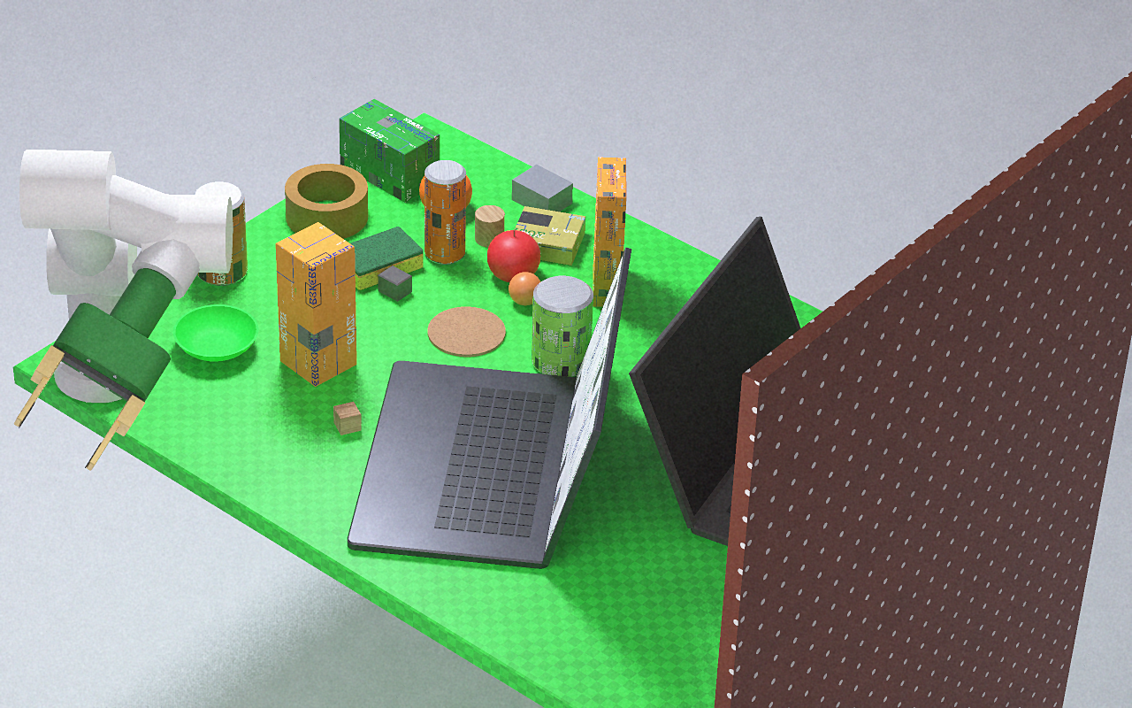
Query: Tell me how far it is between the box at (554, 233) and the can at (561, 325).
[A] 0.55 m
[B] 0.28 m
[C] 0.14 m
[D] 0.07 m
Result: B
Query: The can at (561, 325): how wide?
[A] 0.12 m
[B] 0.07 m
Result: B
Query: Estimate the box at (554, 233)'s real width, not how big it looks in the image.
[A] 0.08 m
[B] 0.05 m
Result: A
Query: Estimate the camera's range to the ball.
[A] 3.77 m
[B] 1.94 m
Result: A
